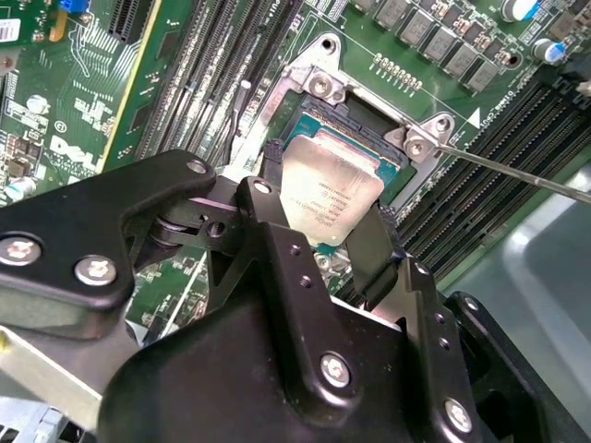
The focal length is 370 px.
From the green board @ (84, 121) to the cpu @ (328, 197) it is 110 mm.
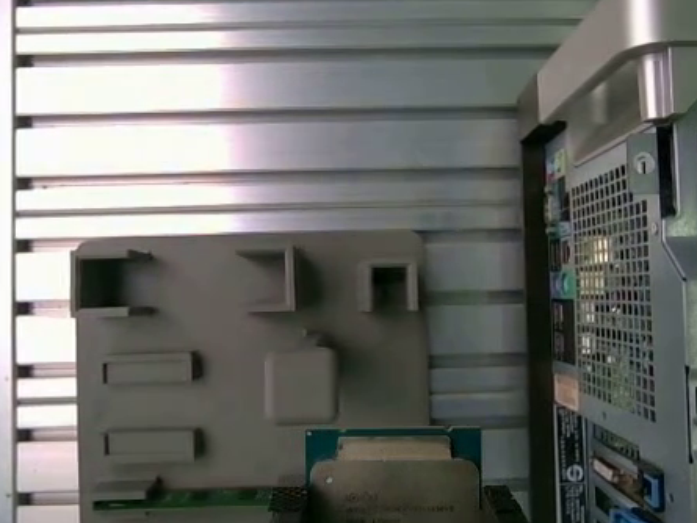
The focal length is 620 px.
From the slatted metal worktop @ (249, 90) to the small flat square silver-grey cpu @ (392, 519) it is 314 mm.
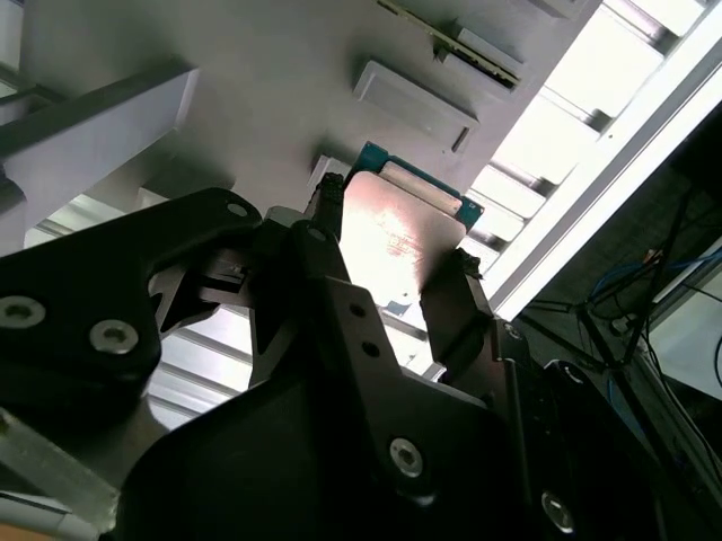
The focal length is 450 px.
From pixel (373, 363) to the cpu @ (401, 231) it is 75 mm.
